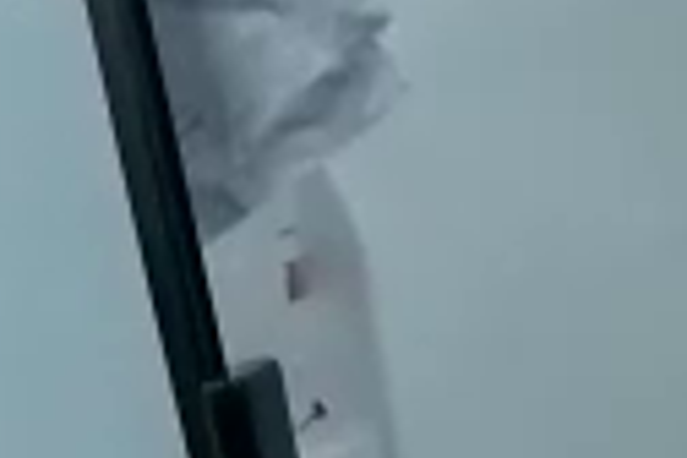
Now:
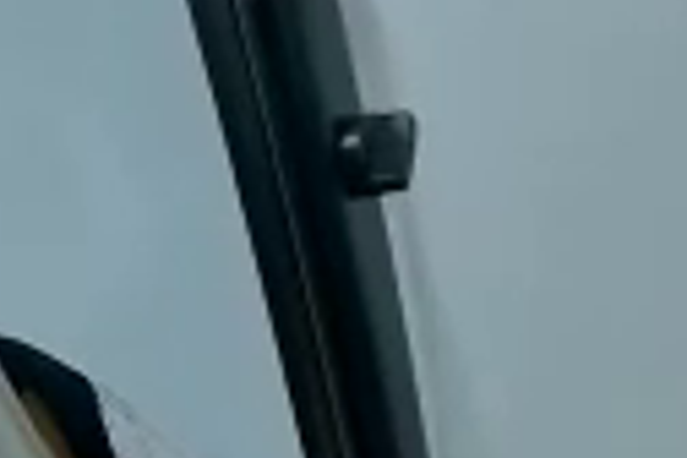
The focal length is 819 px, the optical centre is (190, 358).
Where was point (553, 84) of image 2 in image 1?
[522, 317]
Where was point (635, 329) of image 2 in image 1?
out of view
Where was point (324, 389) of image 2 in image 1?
out of view
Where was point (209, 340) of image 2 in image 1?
out of view
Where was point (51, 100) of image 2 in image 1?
[62, 427]
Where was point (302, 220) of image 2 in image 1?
out of view
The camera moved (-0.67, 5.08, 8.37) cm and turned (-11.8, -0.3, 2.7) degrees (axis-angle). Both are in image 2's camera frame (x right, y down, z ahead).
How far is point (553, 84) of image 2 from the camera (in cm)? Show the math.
Match in image 1: (522, 317)
Lens distortion: too large to triangulate
Depth ≈ 100.8 cm
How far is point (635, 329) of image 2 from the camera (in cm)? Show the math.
Match in image 1: out of view, so can't triangulate
Depth ≈ 109.5 cm
